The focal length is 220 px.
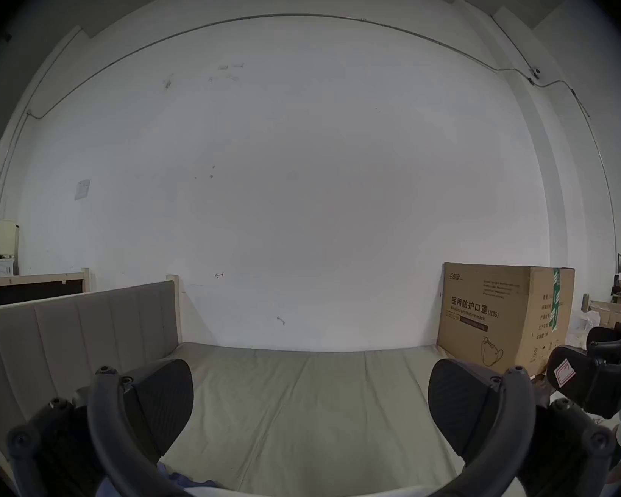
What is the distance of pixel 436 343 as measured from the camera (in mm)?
1082

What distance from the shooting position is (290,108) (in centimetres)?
112.6

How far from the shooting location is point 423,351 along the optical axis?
3.220 ft

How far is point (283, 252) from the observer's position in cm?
108.3

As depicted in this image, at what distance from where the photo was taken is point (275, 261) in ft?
3.54

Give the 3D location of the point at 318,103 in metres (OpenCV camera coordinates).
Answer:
(0.049, -0.885, 1.133)

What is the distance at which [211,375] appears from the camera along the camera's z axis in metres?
0.70

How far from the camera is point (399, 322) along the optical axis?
1081 millimetres

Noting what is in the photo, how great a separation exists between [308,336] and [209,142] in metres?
1.25

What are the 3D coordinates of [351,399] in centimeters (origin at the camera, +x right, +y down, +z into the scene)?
(14.3, 51.8, 61.1)

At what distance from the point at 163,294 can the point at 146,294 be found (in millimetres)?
139

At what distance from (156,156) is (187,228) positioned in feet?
1.92

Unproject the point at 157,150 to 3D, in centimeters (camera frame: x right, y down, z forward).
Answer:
(-99.8, -65.9, 109.2)

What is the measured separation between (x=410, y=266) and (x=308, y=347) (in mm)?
704

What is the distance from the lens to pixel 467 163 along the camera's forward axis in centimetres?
112.9

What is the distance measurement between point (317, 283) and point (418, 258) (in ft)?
1.91

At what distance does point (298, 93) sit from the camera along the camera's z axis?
1134 millimetres

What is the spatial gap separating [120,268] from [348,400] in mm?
1500
